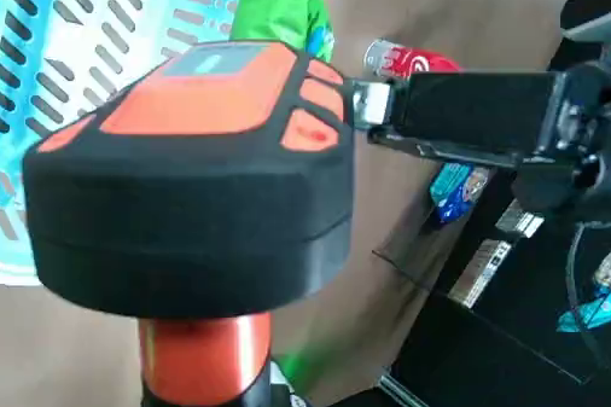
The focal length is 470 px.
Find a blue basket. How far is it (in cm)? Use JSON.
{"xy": [54, 33], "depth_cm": 43.2}
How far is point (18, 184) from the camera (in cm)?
43.6
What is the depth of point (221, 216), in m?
0.075
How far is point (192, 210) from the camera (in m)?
0.075
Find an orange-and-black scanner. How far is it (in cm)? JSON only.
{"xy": [196, 198], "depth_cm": 7.4}
